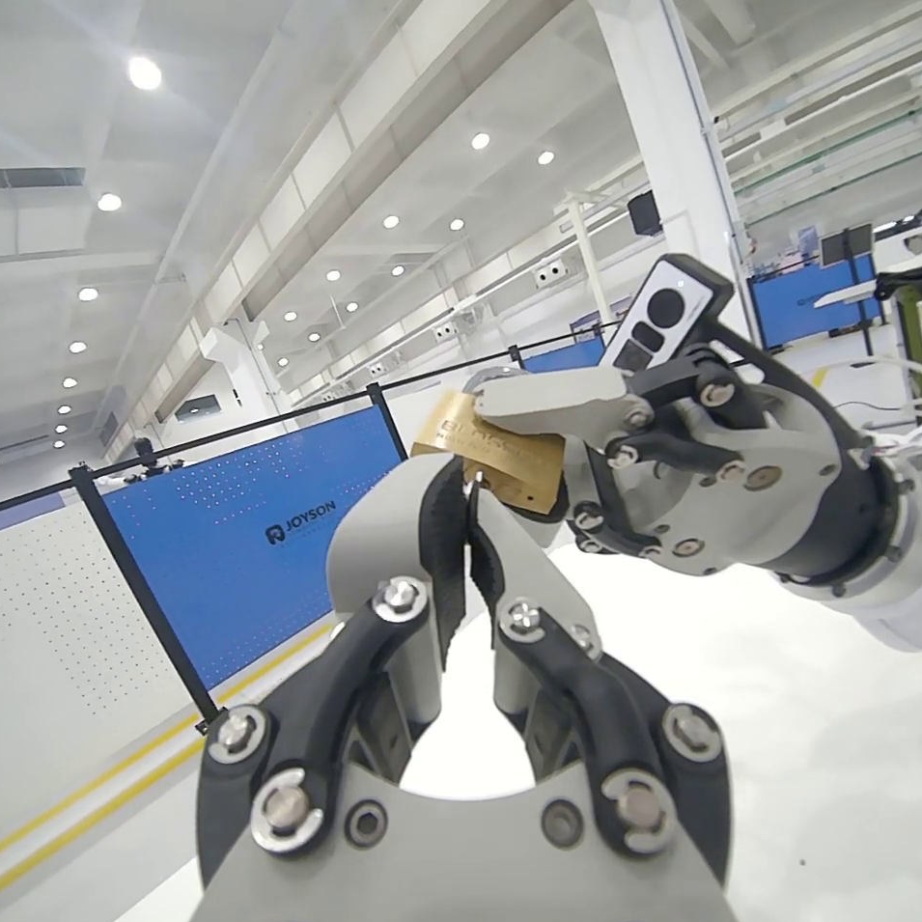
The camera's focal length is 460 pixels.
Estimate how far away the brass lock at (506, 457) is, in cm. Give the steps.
True size ≈ 4.6 cm
Edges: (427, 418), (559, 484)
Size in the image = √((559 − 427)² + (484 − 418)²) = 148 px
Distance from the camera = focal length × true size ÷ size in the image = 460 × 4.6 ÷ 148 = 14.3 cm
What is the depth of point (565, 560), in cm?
75.1
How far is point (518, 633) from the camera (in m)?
0.086
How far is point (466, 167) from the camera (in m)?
4.913
